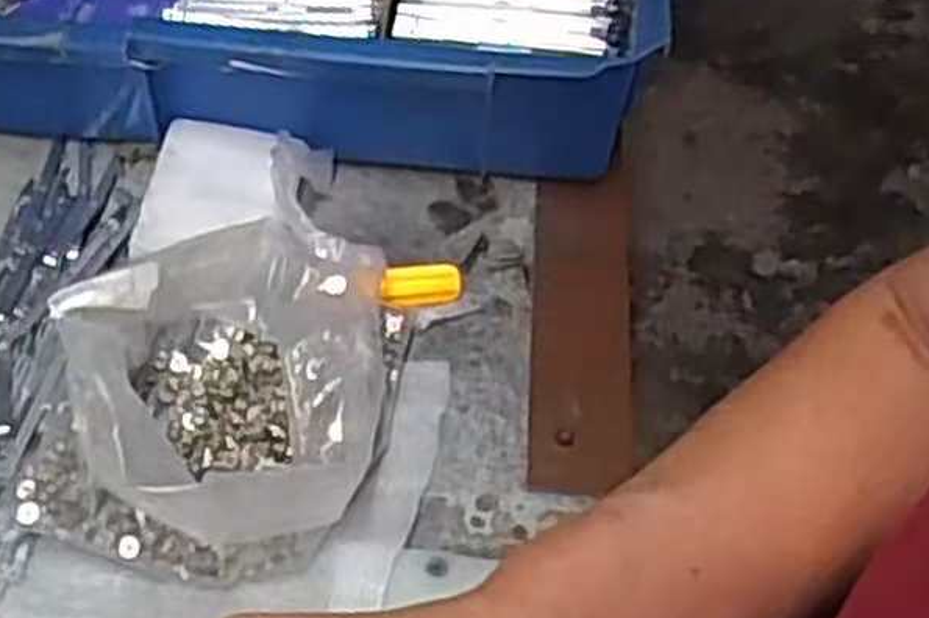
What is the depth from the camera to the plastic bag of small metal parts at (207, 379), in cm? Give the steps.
Edge pixels: (47, 402), (393, 402)
Physical span across the view ≈ 12.3 cm
Apparent span = 393 - 47 = 346 px
Focal length ≈ 1190 px
Depth = focal length × physical span / apparent span = 1190 × 12.3 / 346 = 42.3 cm
